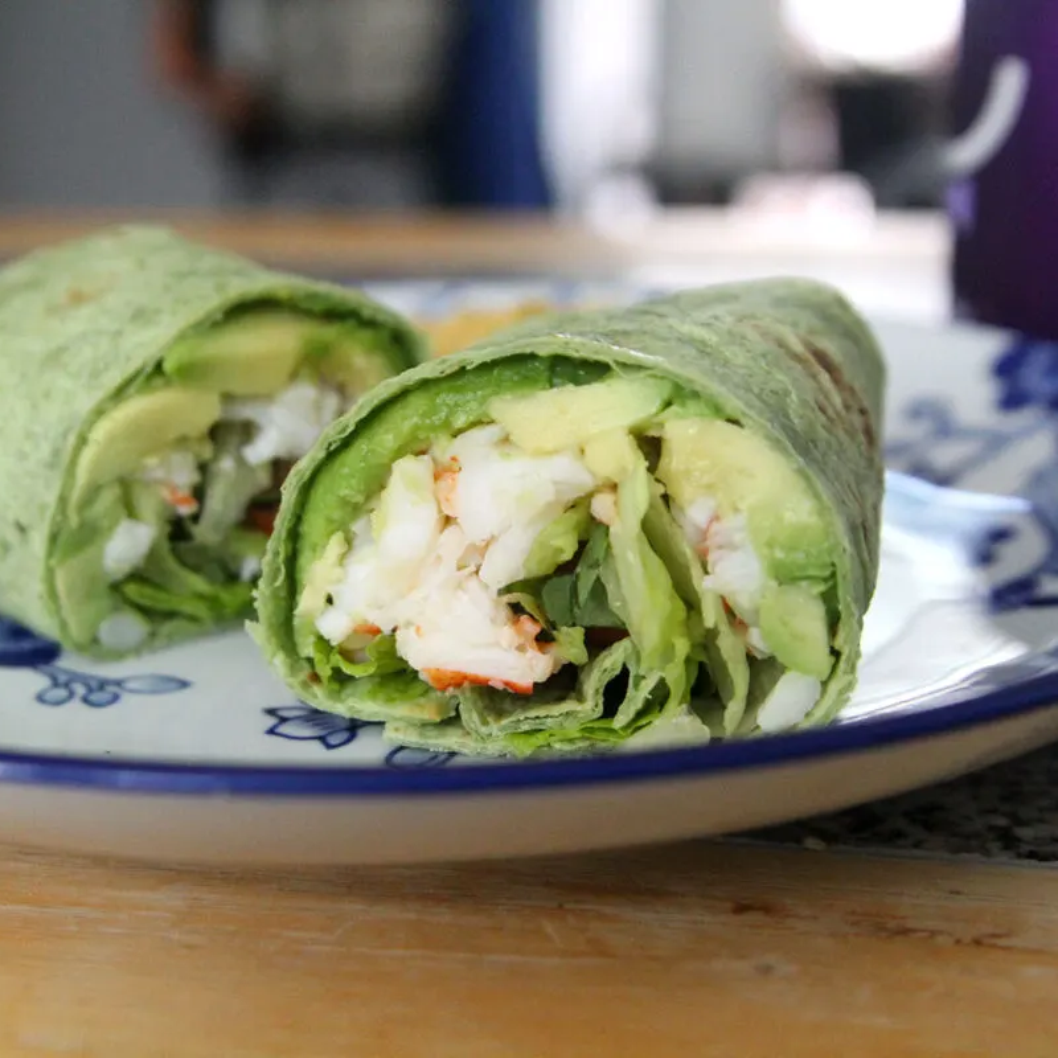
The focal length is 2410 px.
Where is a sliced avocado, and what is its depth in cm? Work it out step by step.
Position in the image: (579, 411)
Edge pixels: (503, 426), (671, 393)
Span in the image = sqrt((671 - 503)**2 + (426 - 393)**2) = 171 px
Actual span ~ 2.0 cm
Depth = focal length * actual span / span in the image = 2410 * 2.0 / 171 = 28.2 cm
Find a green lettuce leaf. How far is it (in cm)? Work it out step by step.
Position in the image: (710, 612)
Edge pixels: (655, 501), (739, 721)
Span in the image = sqrt((739 - 655)**2 + (721 - 501)**2) = 235 px
Actual span ~ 2.7 cm
Depth = focal length * actual span / span in the image = 2410 * 2.7 / 235 = 27.7 cm
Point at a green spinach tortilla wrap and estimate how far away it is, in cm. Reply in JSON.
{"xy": [89, 429], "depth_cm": 31.8}
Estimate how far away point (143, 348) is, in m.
0.319
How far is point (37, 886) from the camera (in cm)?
25.8
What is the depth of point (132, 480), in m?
0.328
